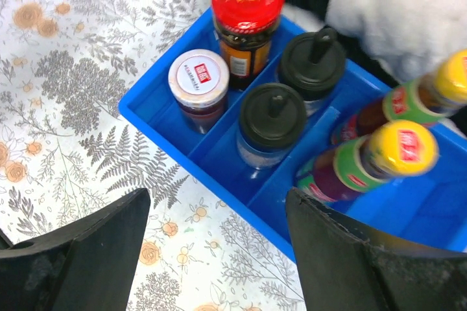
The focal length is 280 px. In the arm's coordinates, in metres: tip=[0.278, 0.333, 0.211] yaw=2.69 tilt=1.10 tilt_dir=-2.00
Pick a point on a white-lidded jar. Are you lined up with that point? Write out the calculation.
White-lidded jar: at (198, 78)
Going straight down, the gripper lands at: (224, 206)
Error right in the image ≈ -0.023 m
Error up in the image ≈ 0.126 m
Image right, in the arm's axes = (cos(yaw), sin(yaw)) = (cos(2.69), sin(2.69)) = (-0.900, 0.436)
Image up, in the arm's axes = (-sin(yaw), cos(yaw)) = (-0.436, -0.900)
Move = error right · image right + error up · image up = -0.023 · (-0.900, 0.436) + 0.126 · (-0.436, -0.900) = (-0.034, -0.123) m
Goal = tip + move = (0.278, 0.333) + (-0.034, -0.123) = (0.244, 0.210) m
Length of the move = √((-0.034)² + (-0.123)²) = 0.128 m
Lined up (within 0.02 m)? 0.128 ≥ 0.02, so no
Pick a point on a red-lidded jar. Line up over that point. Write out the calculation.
Red-lidded jar: at (246, 26)
Going straight down, the gripper lands at: (224, 206)
Error right in the image ≈ 0.023 m
Error up in the image ≈ 0.154 m
Image right, in the arm's axes = (cos(yaw), sin(yaw)) = (cos(2.69), sin(2.69)) = (-0.900, 0.436)
Image up, in the arm's axes = (-sin(yaw), cos(yaw)) = (-0.436, -0.900)
Move = error right · image right + error up · image up = 0.023 · (-0.900, 0.436) + 0.154 · (-0.436, -0.900) = (-0.088, -0.129) m
Goal = tip + move = (0.278, 0.333) + (-0.088, -0.129) = (0.190, 0.204) m
Length of the move = √((-0.088)² + (-0.129)²) = 0.156 m
Lined up before the move (within 0.02 m)? 0.156 ≥ 0.02, so no
